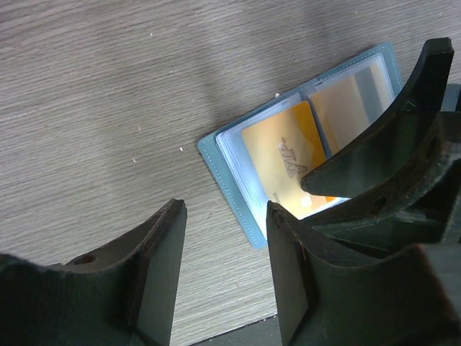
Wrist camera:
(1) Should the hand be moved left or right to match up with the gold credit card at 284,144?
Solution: right
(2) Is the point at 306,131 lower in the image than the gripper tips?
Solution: no
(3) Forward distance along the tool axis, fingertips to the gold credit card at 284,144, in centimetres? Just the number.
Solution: 6.9
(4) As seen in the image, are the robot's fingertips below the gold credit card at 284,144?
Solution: yes
